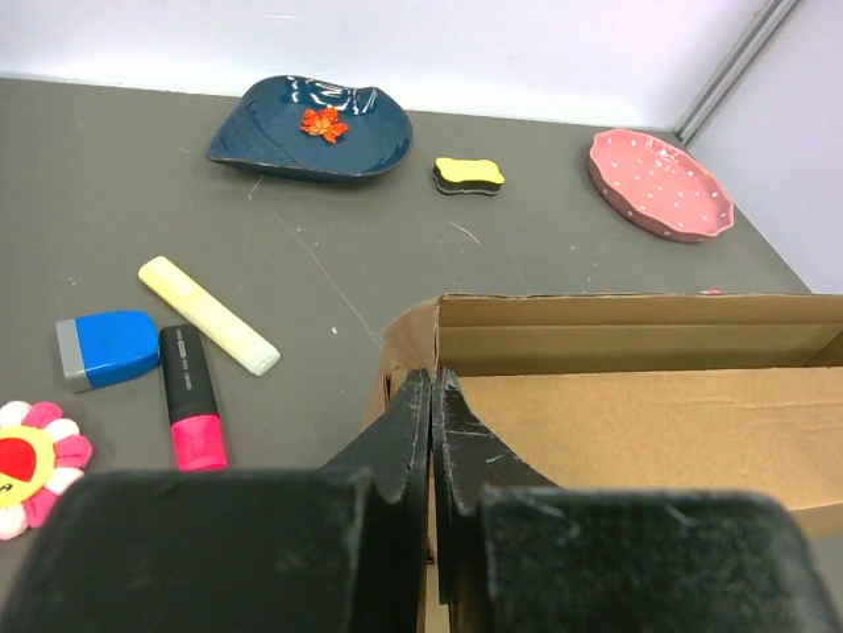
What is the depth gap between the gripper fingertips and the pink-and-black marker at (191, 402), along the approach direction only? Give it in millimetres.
78mm

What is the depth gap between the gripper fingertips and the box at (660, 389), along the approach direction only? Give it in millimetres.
26mm

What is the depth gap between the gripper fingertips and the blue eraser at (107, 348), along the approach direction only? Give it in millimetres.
102mm

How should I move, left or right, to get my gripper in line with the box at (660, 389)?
right

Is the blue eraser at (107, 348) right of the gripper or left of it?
left

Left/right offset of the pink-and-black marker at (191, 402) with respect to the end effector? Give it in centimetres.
14.5cm left

